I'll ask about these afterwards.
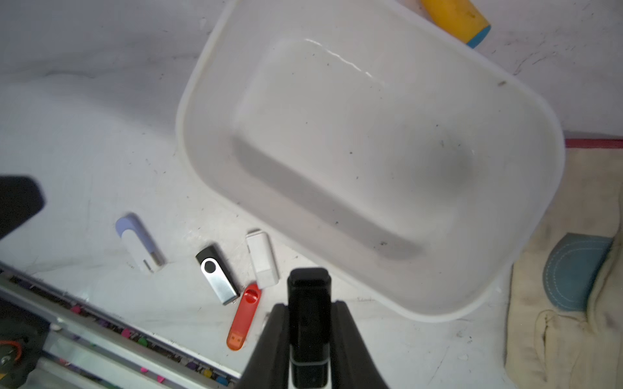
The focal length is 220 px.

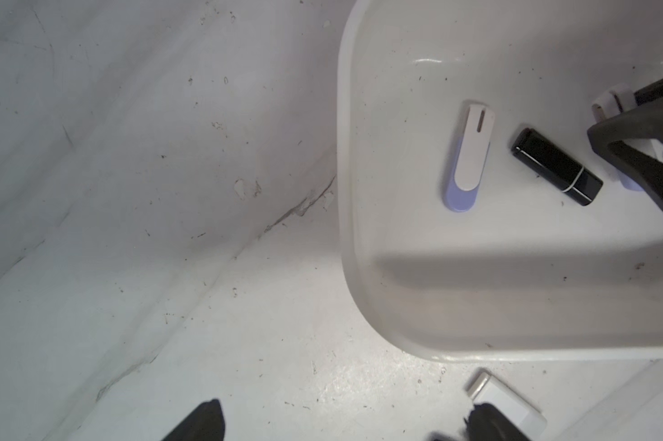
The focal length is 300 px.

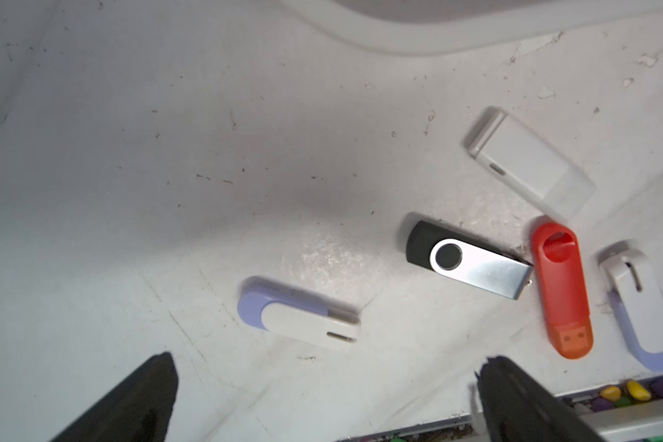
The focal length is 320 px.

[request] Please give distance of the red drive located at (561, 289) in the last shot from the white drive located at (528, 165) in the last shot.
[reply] 0.057 m
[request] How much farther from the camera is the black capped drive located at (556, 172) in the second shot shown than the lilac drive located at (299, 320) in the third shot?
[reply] 0.027 m
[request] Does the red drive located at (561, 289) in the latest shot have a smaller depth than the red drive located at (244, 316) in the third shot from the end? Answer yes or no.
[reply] yes
